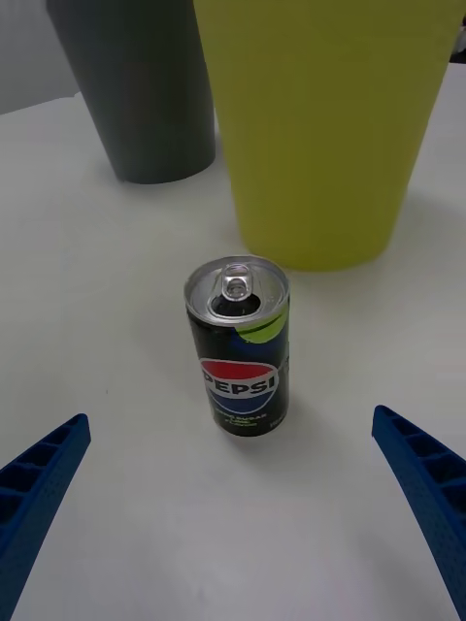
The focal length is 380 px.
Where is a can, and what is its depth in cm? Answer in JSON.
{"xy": [238, 344], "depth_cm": 17.8}
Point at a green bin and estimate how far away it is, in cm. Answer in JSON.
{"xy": [316, 126], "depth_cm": 25.4}
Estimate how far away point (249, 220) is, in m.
0.35
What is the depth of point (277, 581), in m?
0.18
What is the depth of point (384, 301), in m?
0.32
